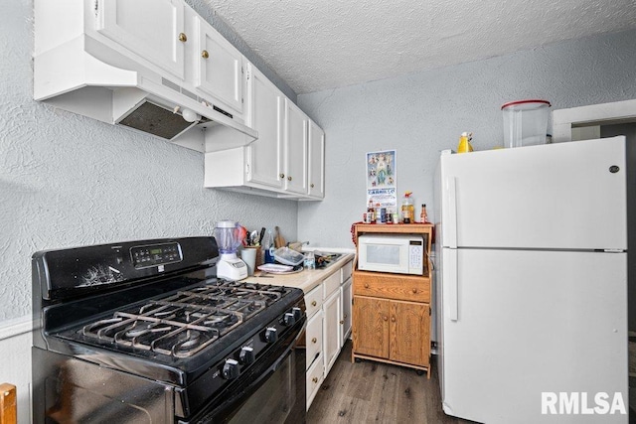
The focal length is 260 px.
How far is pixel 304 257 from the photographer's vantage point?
201 centimetres

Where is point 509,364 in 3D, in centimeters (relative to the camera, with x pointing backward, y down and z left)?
(-147, 85, -106)

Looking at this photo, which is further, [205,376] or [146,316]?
[146,316]

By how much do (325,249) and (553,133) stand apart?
7.05 ft

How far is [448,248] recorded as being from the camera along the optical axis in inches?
61.2

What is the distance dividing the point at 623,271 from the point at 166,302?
215 cm

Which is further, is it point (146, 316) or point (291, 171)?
point (291, 171)

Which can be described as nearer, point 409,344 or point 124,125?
point 124,125

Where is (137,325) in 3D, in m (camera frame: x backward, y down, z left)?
(-0.86, 0.37, 0.59)

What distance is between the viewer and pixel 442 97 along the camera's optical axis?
2.41m

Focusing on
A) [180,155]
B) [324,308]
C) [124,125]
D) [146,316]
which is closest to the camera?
[146,316]

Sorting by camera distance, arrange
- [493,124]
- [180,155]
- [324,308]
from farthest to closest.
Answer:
[493,124]
[324,308]
[180,155]

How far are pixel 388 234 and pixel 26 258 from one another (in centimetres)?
224

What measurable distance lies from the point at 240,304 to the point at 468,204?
135 centimetres

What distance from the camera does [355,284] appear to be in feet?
7.26

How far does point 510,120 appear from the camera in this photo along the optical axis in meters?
1.77

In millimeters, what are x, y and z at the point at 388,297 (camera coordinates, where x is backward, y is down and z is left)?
(-2115, 684, -561)

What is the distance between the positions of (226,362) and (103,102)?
1107mm

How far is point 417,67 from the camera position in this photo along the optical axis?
2375mm

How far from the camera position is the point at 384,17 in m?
1.72

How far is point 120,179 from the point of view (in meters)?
1.16

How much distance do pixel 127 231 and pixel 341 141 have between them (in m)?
2.08

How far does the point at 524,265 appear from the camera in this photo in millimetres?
1446
